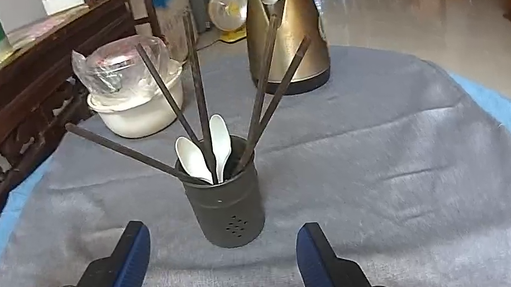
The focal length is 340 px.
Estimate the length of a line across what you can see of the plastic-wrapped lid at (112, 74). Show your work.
Physical size ≈ 15.6 cm
Endpoints: (82, 83), (169, 59)
Size in pixels = √((169 − 82)² + (83 − 59)²) = 90 px
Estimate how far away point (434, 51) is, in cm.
188.6
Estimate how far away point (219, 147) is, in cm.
34.8
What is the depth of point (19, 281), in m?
0.374
